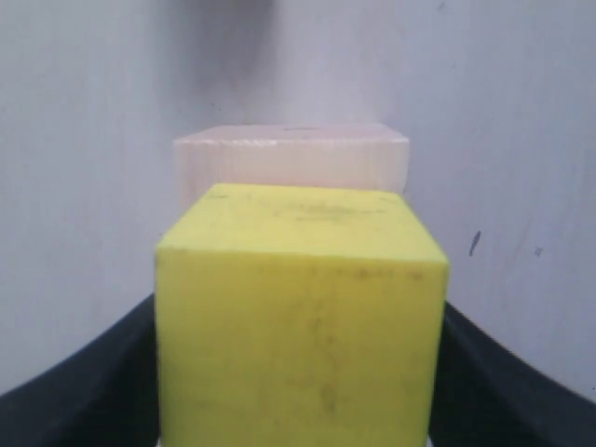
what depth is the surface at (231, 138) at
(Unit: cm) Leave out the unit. 16.0
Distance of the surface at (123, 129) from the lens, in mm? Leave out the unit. 232
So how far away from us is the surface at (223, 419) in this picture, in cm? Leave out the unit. 9.7
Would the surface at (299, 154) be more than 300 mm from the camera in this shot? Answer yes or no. No
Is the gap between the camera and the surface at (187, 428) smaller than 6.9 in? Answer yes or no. Yes
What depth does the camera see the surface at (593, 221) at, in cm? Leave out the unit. 22.9
